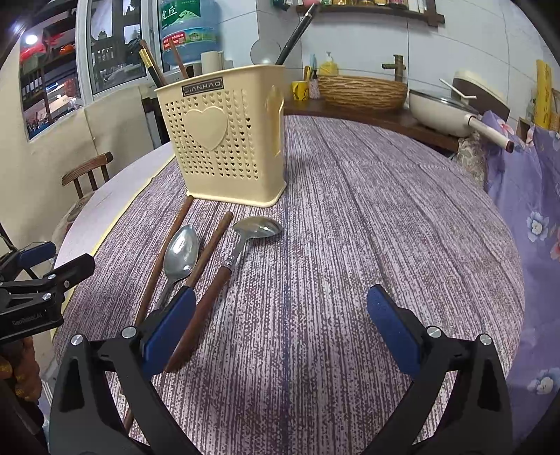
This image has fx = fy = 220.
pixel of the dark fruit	not in the image
round table pixel	x=350, y=245
point x=165, y=99 camera depth (millimeters)	187
the pan camera distance (millimeters)	463
